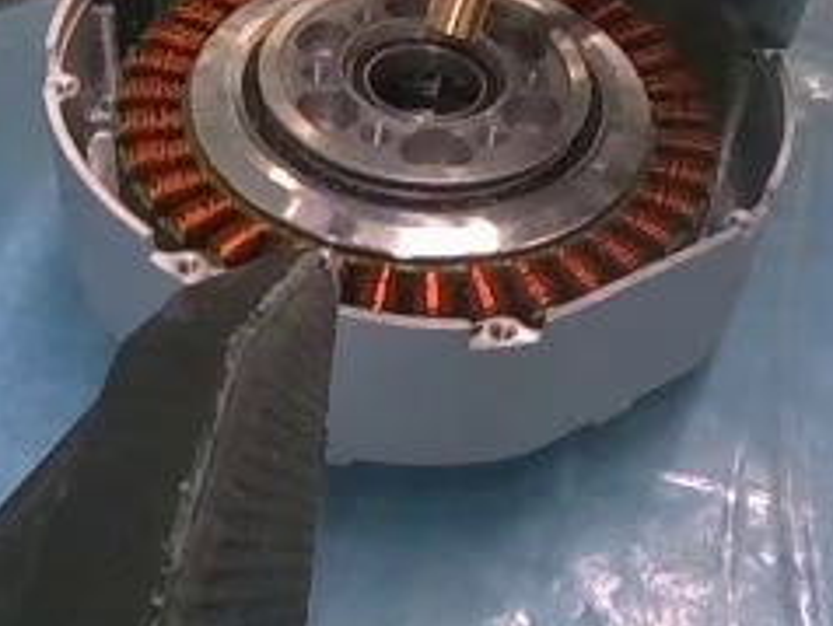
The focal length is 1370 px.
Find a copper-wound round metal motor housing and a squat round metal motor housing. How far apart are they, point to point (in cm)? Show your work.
Copper-wound round metal motor housing: pixel (540, 204), depth ≈ 16.0 cm
Squat round metal motor housing: pixel (432, 389), depth ≈ 14.7 cm
Offset across the image ≈ 2.3 cm
Depth offset = 16.0 - 14.7 = 1.3 cm
Distance = √(offset across the image² + depth offset²) = √(2.3² + 1.3²) = 2.6 cm
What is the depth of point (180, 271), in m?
0.15
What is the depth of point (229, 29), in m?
0.17
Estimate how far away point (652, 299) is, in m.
0.15
